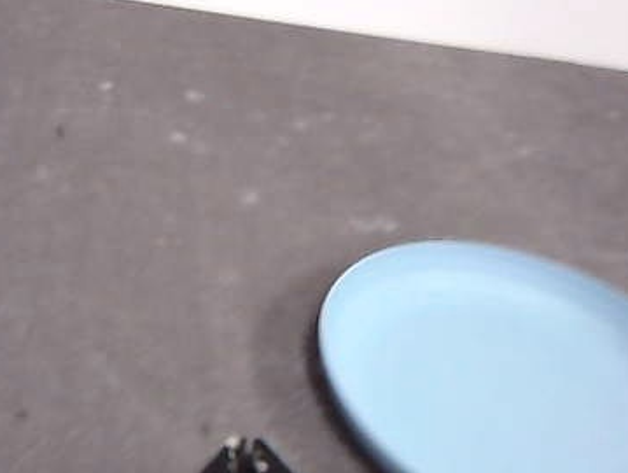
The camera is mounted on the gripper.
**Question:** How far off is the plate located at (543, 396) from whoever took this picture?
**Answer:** It's 38.8 cm away.

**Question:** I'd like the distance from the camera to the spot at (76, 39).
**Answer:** That's 63.6 cm.

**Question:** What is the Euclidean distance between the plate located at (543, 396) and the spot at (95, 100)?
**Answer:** Straight line: 35.4 cm.

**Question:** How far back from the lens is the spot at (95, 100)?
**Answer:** That's 55.3 cm.

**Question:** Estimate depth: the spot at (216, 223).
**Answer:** Close to 45.8 cm.

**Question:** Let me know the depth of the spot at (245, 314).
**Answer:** The spot at (245, 314) sits about 39.4 cm away.

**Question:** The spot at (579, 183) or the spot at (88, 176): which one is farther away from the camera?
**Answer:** That's the spot at (579, 183).

